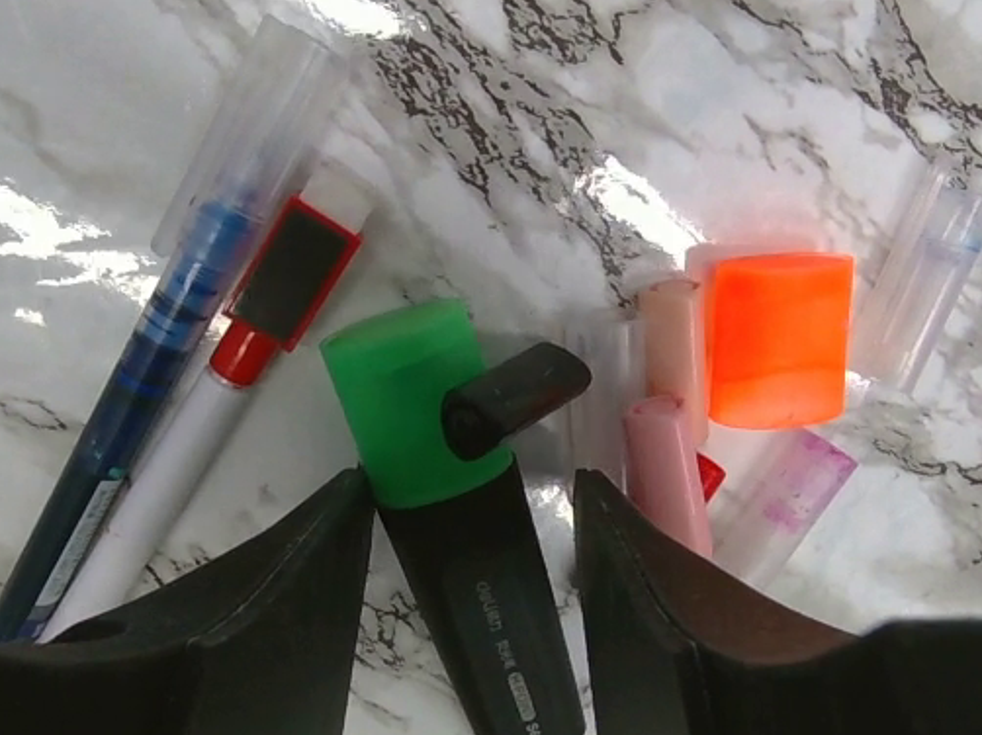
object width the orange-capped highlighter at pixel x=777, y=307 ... 3 centimeters
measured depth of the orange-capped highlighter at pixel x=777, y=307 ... 14 centimeters
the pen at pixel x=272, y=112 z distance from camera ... 12 centimeters
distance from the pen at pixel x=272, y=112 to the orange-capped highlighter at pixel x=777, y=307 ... 9 centimeters
